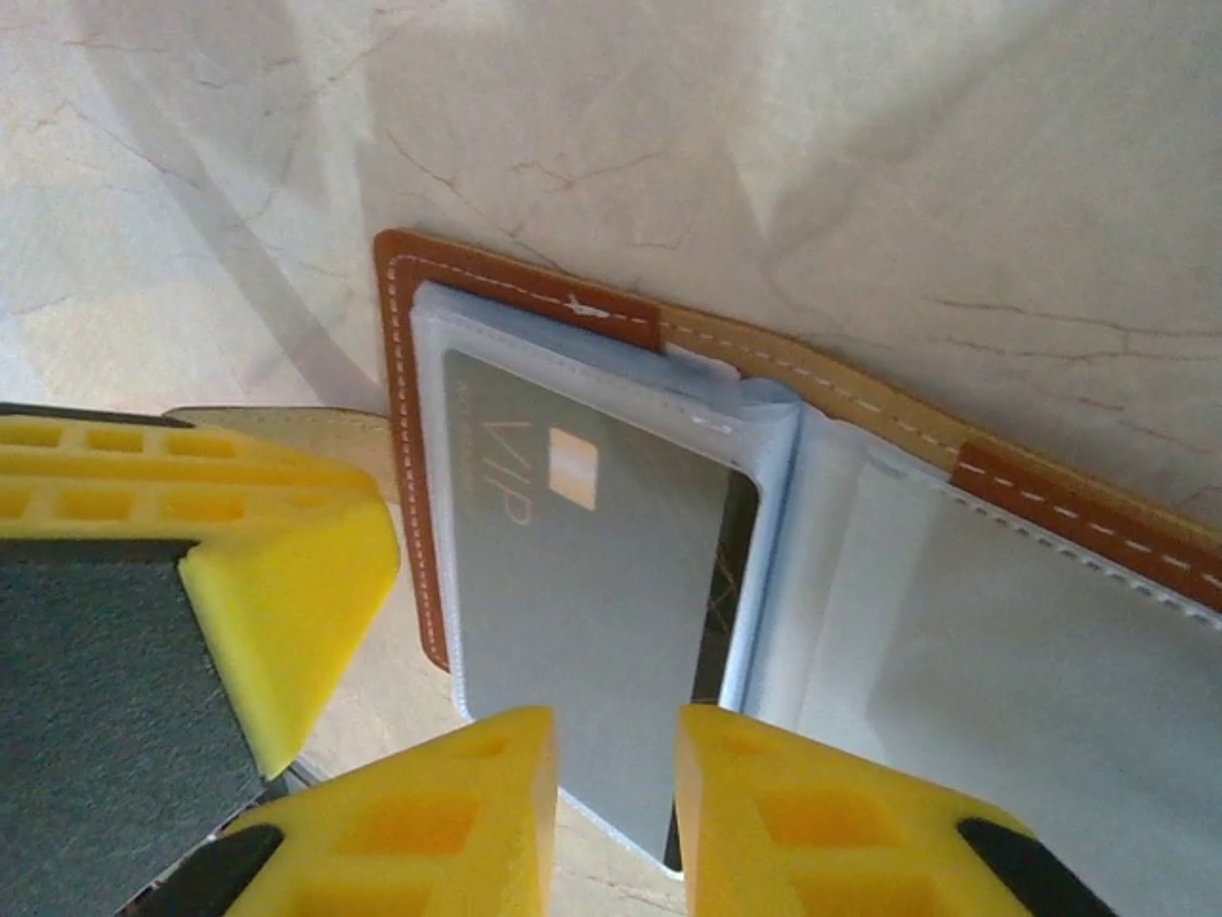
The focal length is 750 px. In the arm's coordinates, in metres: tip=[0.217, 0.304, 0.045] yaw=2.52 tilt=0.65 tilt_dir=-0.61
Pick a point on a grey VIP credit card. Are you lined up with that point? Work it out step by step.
Grey VIP credit card: pixel (600, 545)
Spot straight below the gripper: (696, 656)
Offset right in the picture ≈ -0.017 m
Offset up in the picture ≈ 0.012 m
Picture right, in the arm's axes = (cos(yaw), sin(yaw)) = (cos(2.52), sin(2.52)) = (-0.813, 0.582)
Picture up, in the arm's axes = (-sin(yaw), cos(yaw)) = (-0.582, -0.813)
Move = offset right * picture right + offset up * picture up = -0.017 * (-0.813, 0.582) + 0.012 * (-0.582, -0.813) = (0.007, -0.020) m
Goal = tip + move = (0.217, 0.304) + (0.007, -0.020) = (0.224, 0.284) m
Distance to move = sqrt(0.007^2 + (-0.020)^2) = 0.021 m
Lined up (within 0.02 m)? 0.021 >= 0.02, so no
